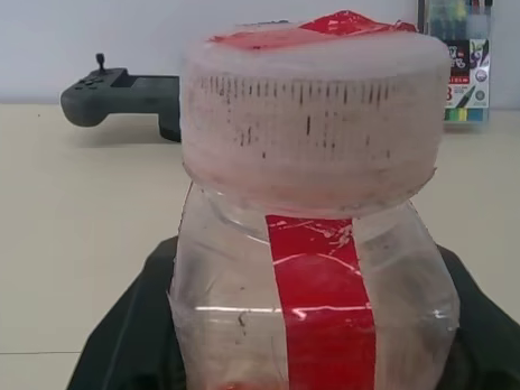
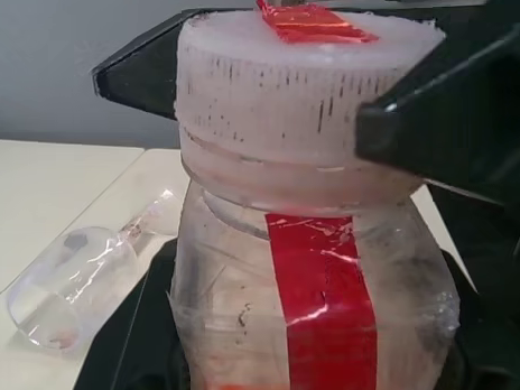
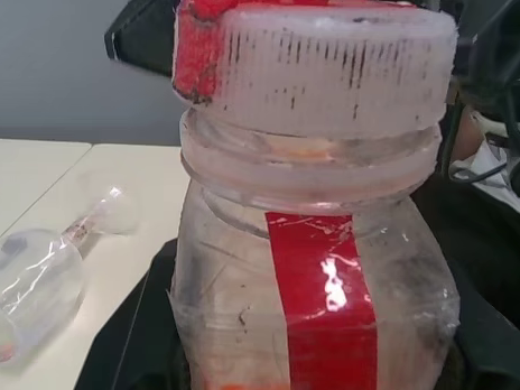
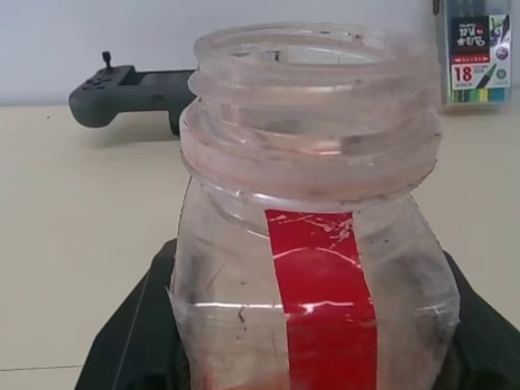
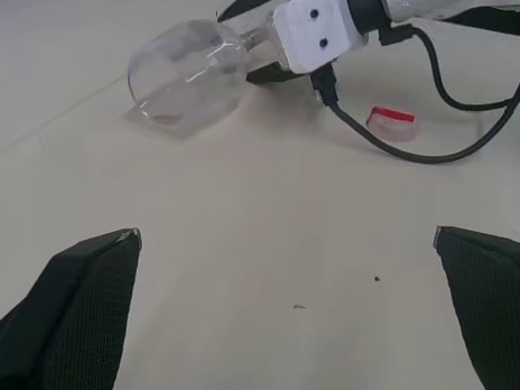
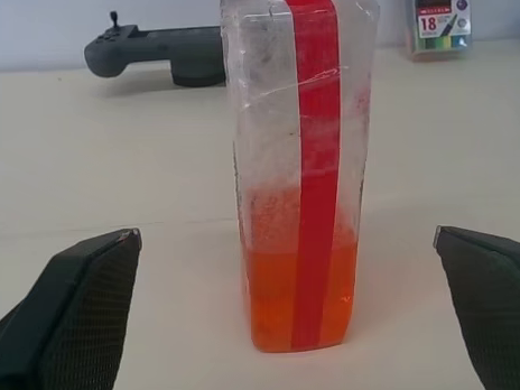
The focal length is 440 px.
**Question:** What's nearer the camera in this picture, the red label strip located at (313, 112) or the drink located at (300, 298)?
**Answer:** That's the red label strip.

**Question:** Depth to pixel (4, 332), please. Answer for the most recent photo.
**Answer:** That's 6.1 centimetres.

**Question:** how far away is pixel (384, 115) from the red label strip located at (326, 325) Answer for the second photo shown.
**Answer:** About 2.7 centimetres apart.

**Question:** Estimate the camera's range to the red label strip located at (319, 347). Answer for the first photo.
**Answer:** 5.8 centimetres or so.

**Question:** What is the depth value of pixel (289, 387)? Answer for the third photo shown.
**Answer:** It's roughly 6.0 centimetres from the lens.

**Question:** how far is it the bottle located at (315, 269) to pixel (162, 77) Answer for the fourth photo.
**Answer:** Estimated: 38.6 centimetres.

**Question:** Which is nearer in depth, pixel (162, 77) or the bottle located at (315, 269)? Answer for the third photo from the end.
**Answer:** Going with the bottle located at (315, 269).

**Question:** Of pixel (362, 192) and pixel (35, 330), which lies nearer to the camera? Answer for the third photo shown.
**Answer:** That would be pixel (362, 192).

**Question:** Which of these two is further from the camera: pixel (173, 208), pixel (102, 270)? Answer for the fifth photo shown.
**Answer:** My answer is pixel (173, 208).

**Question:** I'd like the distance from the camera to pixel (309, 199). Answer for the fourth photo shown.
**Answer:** About 6.4 centimetres.

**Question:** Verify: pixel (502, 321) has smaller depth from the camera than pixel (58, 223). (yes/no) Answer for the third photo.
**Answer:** yes

